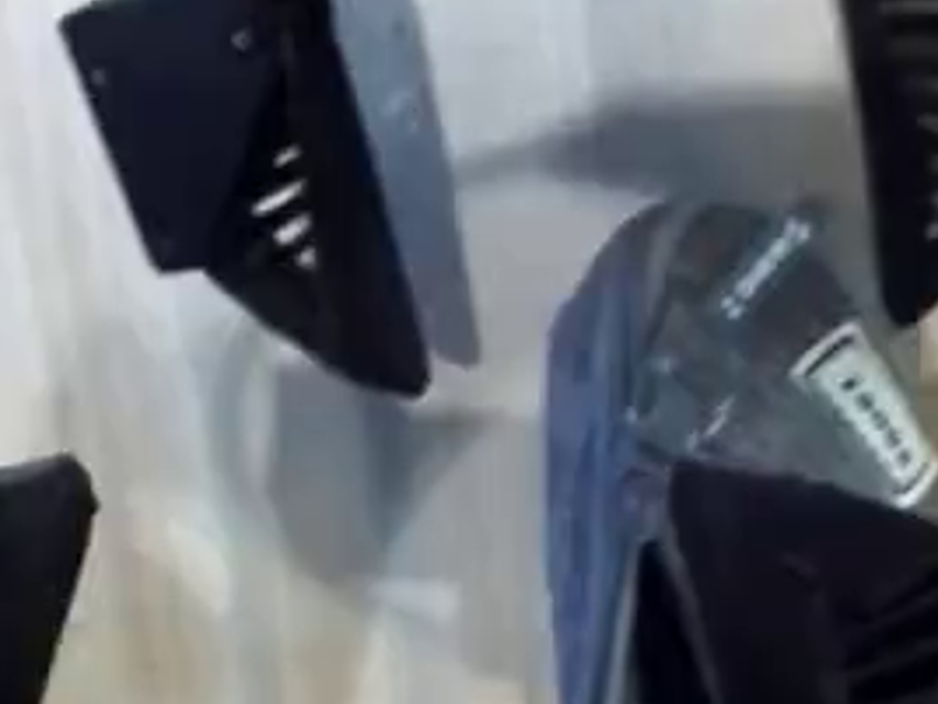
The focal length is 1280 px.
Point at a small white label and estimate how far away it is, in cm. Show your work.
Pixel: (841, 373)
Edges: (819, 342), (932, 480)
Span in pixels = √((932 − 819)² + (480 − 342)²) = 178 px
True span ≈ 3.8 cm
Distance from the camera = focal length × true span ÷ span in pixels = 1280 × 3.8 ÷ 178 = 27.3 cm
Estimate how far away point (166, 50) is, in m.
0.23
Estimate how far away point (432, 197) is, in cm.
32.6
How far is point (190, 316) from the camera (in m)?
0.35
